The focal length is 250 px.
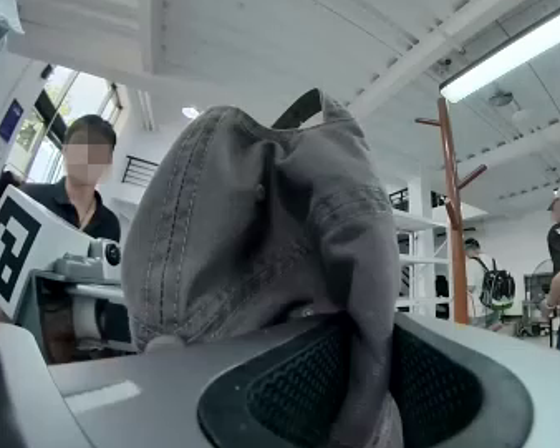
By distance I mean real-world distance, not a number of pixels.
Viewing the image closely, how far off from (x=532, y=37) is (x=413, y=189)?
8.285ft

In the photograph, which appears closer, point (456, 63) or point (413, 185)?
point (456, 63)

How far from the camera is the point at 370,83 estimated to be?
2.00 metres

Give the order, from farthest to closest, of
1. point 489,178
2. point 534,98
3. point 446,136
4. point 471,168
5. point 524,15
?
point 489,178
point 471,168
point 534,98
point 524,15
point 446,136

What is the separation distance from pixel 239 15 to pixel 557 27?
2.20 meters

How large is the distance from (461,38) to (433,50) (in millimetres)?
219

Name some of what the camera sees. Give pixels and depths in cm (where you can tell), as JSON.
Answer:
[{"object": "pole", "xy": [456, 221], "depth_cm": 49.1}, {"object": "cloth", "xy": [259, 221]}]

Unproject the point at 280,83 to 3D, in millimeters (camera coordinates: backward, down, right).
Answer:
(-2323, -1378, -58)

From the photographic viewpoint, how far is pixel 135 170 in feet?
22.41

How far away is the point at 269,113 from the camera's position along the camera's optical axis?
112.81 inches

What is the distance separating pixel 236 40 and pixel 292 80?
645 mm

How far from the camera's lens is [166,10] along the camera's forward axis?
1656 millimetres

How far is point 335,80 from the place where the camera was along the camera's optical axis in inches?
82.40

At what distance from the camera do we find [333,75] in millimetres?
2031

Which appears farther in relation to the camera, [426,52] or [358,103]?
[358,103]

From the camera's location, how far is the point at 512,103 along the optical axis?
132.8cm

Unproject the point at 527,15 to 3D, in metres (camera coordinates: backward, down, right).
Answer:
(-0.787, -1.457, 1.576)

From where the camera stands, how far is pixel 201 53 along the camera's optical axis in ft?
6.87
